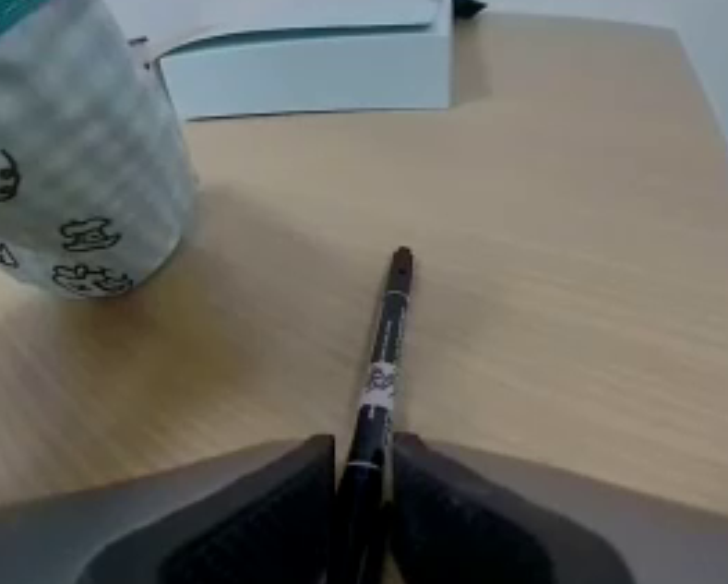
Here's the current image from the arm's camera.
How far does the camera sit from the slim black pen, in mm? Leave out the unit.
142
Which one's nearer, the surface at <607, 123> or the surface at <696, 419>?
surface at <696, 419>
